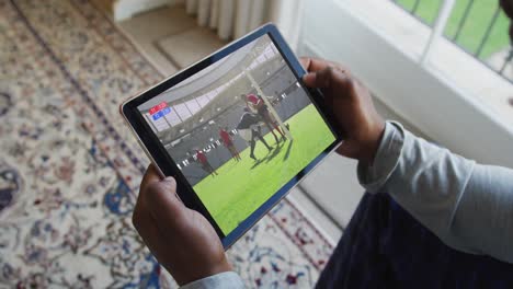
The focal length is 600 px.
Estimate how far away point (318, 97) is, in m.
0.768
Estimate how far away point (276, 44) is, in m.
0.744
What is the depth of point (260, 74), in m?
0.723
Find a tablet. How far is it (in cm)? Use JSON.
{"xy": [235, 129], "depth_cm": 69.7}
